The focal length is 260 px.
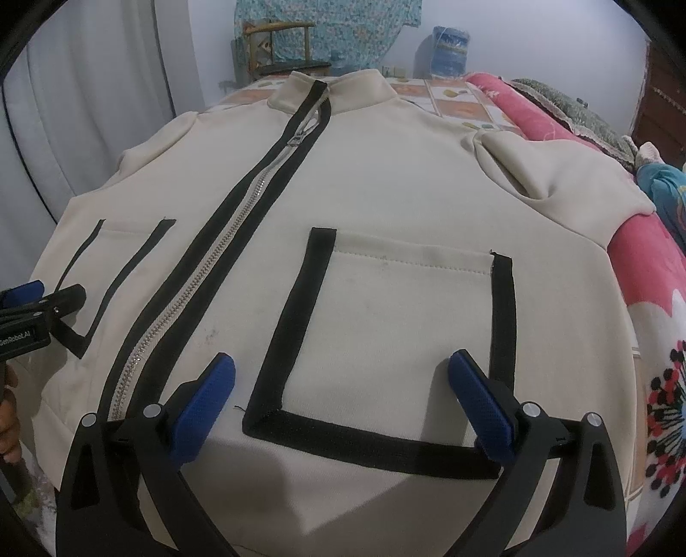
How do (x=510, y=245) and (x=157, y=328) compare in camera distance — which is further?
(x=510, y=245)

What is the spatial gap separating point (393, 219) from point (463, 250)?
0.048m

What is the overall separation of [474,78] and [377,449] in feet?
2.815

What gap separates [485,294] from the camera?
0.445ft

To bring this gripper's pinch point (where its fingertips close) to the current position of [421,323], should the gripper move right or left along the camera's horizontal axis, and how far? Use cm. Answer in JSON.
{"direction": "right", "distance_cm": 3.8}

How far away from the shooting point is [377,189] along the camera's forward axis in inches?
7.33

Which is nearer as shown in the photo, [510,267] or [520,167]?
[510,267]

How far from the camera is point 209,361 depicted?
0.111 meters

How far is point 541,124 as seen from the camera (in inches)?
12.12

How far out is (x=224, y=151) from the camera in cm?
23.5

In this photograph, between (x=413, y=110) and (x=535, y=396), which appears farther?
(x=413, y=110)

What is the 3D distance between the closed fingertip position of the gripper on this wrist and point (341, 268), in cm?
4.7

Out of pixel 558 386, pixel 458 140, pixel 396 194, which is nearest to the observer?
pixel 558 386

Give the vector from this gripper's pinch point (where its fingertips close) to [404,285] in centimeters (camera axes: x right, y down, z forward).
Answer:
(3.2, -3.5, 0.9)

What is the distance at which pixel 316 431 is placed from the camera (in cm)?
9.6

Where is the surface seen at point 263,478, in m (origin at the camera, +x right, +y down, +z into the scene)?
(-0.031, 0.078, 0.082)

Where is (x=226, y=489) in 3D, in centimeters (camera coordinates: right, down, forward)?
(-4.7, 8.5, 7.7)

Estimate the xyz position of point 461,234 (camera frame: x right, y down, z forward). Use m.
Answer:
(0.077, -0.031, 0.157)

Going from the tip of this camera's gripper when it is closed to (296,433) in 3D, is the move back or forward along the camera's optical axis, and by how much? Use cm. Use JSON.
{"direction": "back", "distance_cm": 3.4}

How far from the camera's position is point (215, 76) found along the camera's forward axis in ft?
4.445

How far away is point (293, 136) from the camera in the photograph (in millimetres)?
260

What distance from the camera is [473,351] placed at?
0.381ft

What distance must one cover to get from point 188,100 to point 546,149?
6.779ft

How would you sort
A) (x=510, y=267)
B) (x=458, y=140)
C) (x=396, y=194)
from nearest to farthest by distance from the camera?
(x=510, y=267)
(x=396, y=194)
(x=458, y=140)

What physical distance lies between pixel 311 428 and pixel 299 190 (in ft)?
0.514

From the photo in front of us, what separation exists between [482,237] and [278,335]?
0.454 feet

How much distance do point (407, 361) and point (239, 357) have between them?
7.7 centimetres
